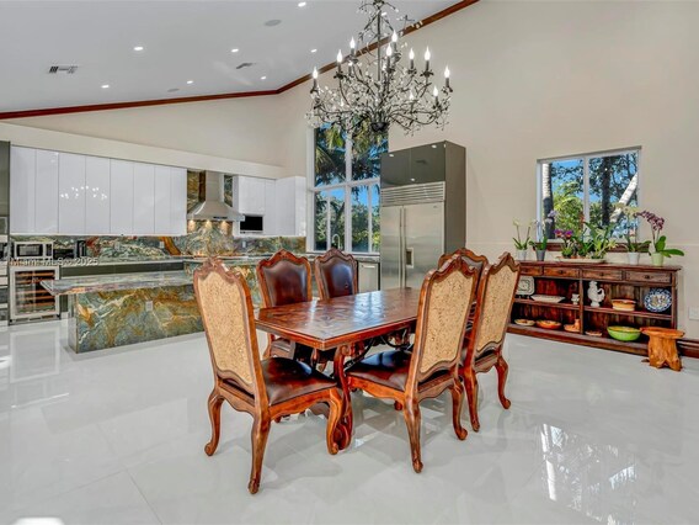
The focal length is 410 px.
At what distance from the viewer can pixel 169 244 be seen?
23.7 feet

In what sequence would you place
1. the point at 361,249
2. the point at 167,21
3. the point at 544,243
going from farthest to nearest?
the point at 361,249, the point at 544,243, the point at 167,21

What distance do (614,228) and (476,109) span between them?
2354 millimetres

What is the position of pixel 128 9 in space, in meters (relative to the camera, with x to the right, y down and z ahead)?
(-2.02, -2.30, 3.66)

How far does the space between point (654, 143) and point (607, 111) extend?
60cm

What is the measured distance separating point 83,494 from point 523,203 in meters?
5.23

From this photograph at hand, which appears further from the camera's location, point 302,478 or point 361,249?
point 361,249

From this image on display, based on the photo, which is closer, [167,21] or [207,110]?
[167,21]

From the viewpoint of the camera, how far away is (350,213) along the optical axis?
7.92 metres

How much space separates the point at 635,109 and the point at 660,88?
0.26 m

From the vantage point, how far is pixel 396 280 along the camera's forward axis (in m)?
6.01

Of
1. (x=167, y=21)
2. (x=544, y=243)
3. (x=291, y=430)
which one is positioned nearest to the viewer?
(x=291, y=430)

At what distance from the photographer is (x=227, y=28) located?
4.82 metres

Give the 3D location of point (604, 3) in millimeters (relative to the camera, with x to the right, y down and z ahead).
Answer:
(2830, -2878, 4659)

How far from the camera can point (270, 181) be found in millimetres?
8499

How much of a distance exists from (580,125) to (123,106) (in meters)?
6.80

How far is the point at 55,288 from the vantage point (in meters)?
3.69

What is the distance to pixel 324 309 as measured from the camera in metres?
2.76

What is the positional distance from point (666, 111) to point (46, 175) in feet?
25.4

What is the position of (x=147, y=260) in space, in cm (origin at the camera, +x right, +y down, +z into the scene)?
(-337, -3, 669)

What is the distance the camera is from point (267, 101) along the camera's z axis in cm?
882

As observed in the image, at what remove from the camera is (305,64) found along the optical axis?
7.28m

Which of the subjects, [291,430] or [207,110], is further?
[207,110]
